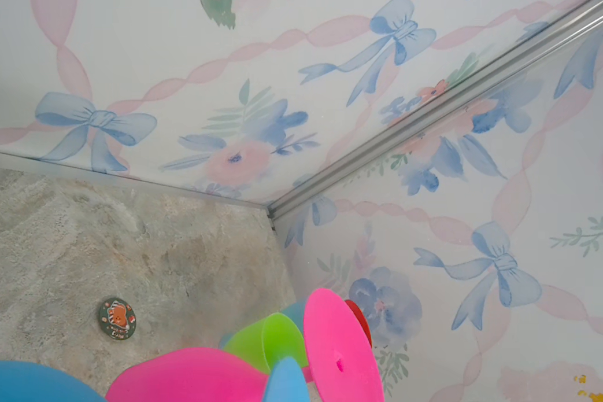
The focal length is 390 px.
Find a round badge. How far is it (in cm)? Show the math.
Pixel: (117, 313)
Endpoints: (99, 306), (134, 330)
Size in pixels = sqrt((134 - 99)^2 + (330 - 306)^2) = 42 px
Physical size: about 4.8 cm
Depth = focal length * physical size / size in pixels = 390 * 4.8 / 42 = 44.6 cm
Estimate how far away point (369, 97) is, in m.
0.64
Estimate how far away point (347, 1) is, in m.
0.44
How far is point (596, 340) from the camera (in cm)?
59.6
